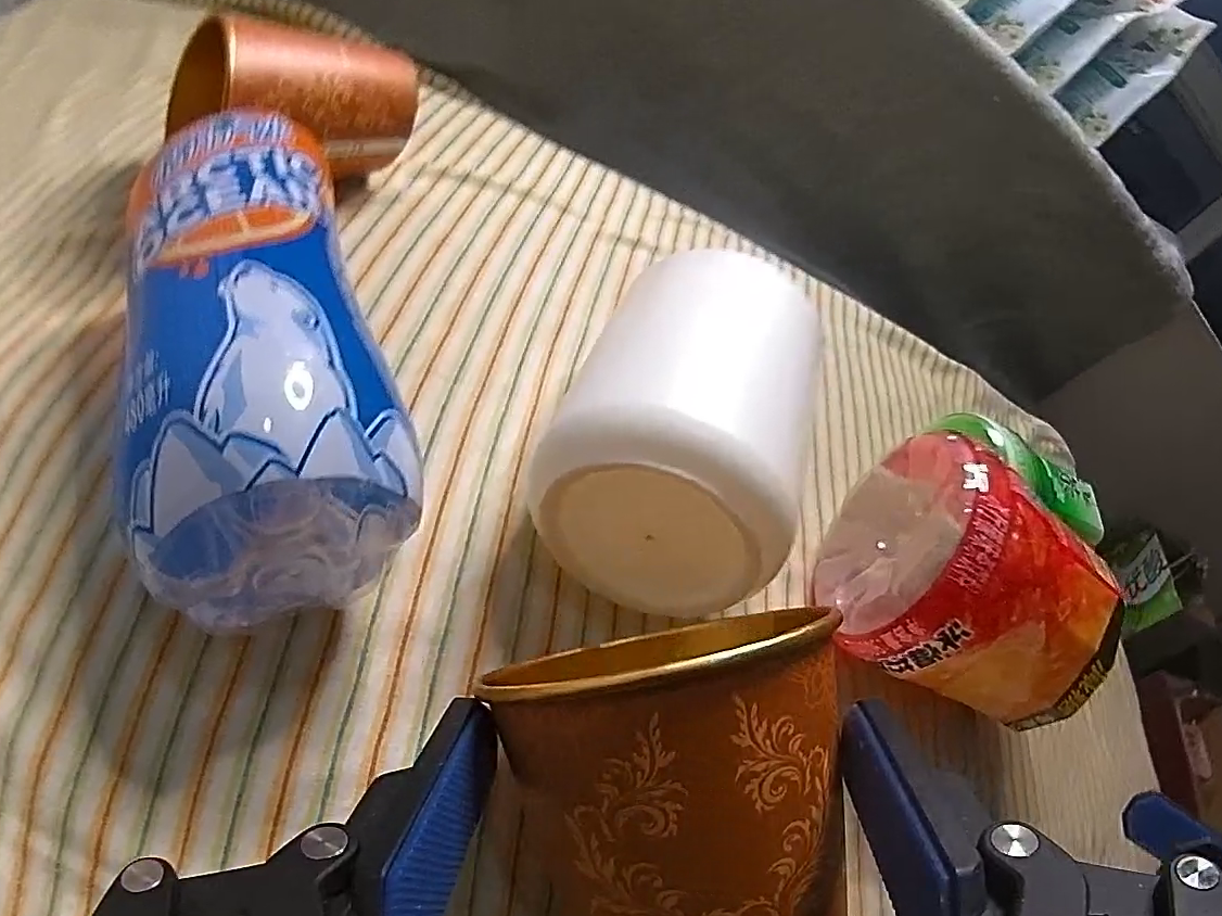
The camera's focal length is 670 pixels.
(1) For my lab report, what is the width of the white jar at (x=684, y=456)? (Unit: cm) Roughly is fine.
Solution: From the image, the width of the white jar at (x=684, y=456) is estimated at 7 cm.
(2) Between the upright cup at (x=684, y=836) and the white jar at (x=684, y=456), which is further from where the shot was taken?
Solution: From the camera's viewpoint, the farther of the white jar at (x=684, y=456) and the upright cup at (x=684, y=836) is the white jar.
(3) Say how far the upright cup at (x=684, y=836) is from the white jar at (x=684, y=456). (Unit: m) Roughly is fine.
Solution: The upright cup at (x=684, y=836) and the white jar at (x=684, y=456) sit about 0.08 m from each other.
